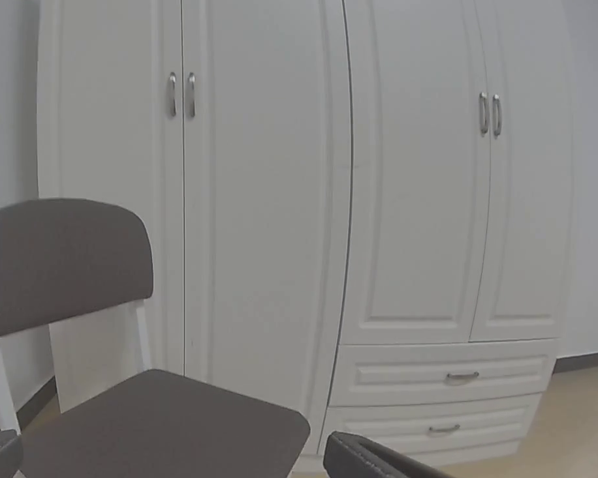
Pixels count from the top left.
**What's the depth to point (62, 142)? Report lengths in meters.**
0.696 meters

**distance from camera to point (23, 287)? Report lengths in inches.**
14.7 inches

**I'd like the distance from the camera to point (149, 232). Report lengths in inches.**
30.0 inches

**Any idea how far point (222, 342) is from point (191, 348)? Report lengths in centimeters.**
8.4 centimeters

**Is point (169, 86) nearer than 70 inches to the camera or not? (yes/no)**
yes

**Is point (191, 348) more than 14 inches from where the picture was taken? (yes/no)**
yes

